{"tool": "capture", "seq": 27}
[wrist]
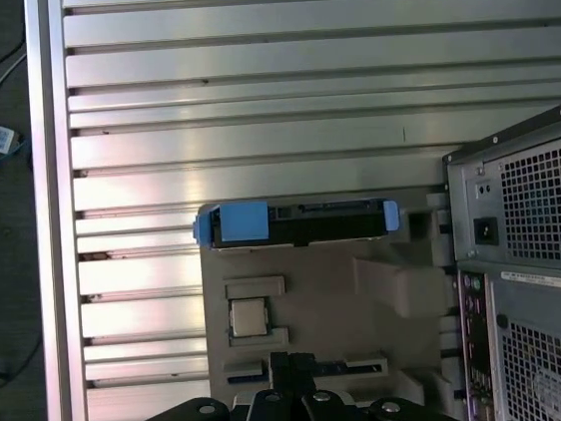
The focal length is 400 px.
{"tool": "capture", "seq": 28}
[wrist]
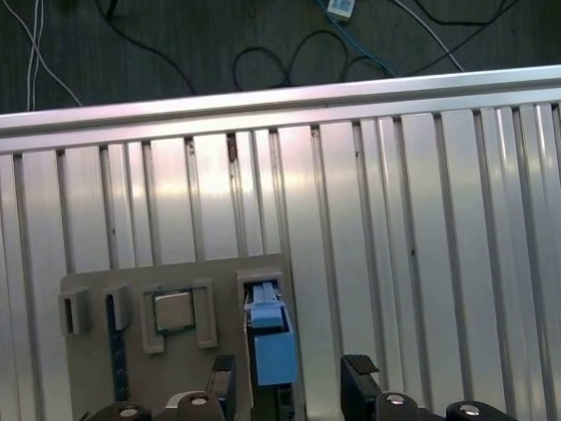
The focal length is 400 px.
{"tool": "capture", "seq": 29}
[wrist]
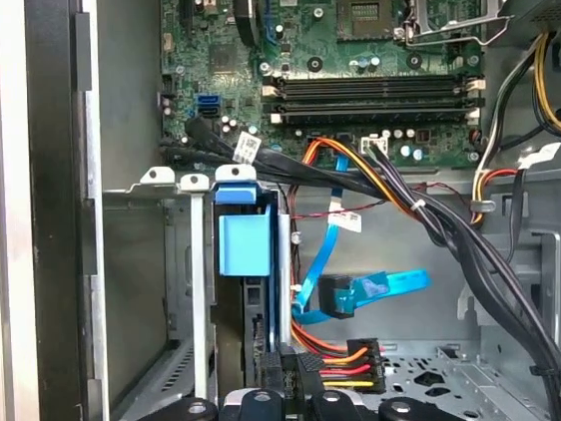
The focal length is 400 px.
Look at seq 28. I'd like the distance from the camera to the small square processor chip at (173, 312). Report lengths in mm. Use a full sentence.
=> In camera coordinates, the small square processor chip at (173, 312) has a depth of 344 mm.
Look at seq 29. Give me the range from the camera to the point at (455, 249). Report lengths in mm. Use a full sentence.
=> From the look of it, the point at (455, 249) is 237 mm from the camera.
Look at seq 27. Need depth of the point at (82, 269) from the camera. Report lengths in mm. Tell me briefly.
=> The depth of the point at (82, 269) is 364 mm.
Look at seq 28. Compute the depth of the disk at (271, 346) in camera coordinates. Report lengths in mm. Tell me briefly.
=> The depth of the disk at (271, 346) is 208 mm.
